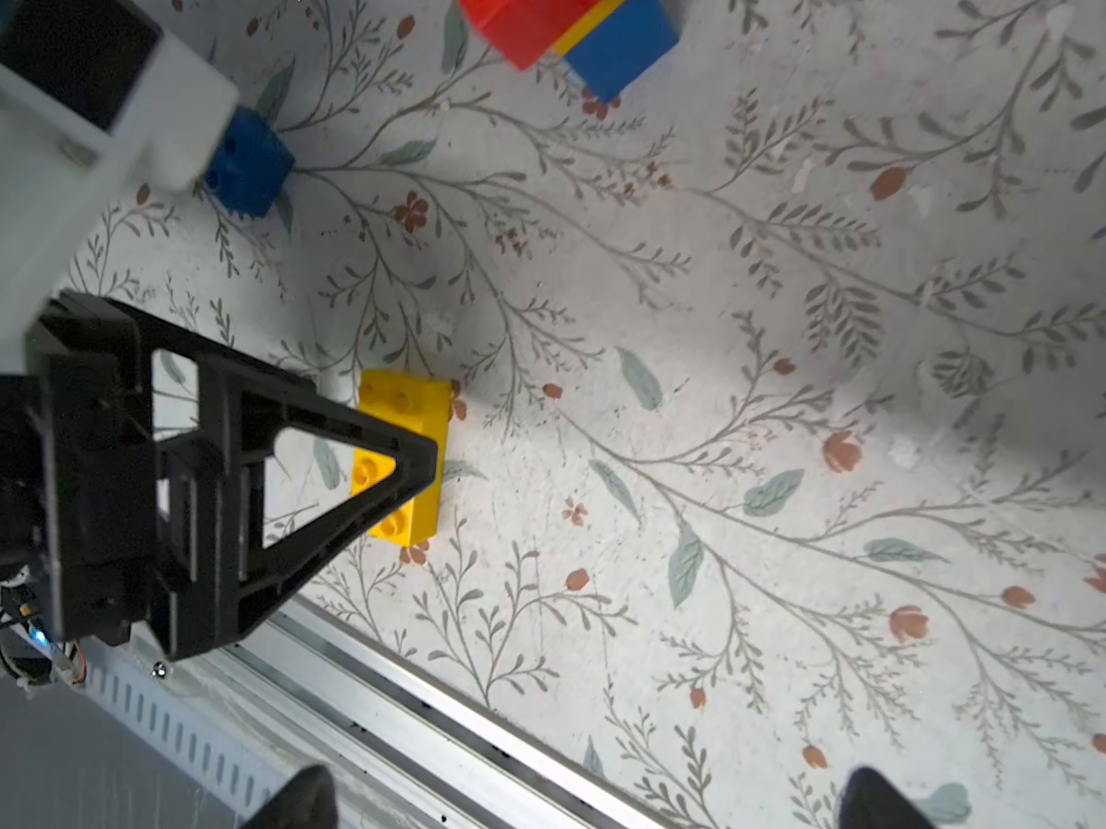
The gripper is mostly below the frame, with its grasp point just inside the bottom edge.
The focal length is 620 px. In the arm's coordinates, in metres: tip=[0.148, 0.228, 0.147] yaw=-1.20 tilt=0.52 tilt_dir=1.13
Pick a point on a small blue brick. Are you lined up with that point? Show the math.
Small blue brick: pixel (249, 161)
Going straight down, the gripper lands at: (739, 562)
Gap right in the image ≈ -0.202 m
Gap up in the image ≈ 0.145 m
Image right, in the arm's axes = (cos(yaw), sin(yaw)) = (cos(-1.20), sin(-1.20)) = (0.362, -0.932)
Image up, in the arm's axes = (-sin(yaw), cos(yaw)) = (0.932, 0.362)
Move = gap right × image right + gap up × image up = -0.202 × (0.362, -0.932) + 0.145 × (0.932, 0.362) = (0.062, 0.241) m
Target = tip + move = (0.148, 0.228) + (0.062, 0.241) = (0.210, 0.469) m
Distance to move = √(0.062² + 0.241²) = 0.249 m
Lined up (within 0.02 m)? 0.249 ≥ 0.02, so no
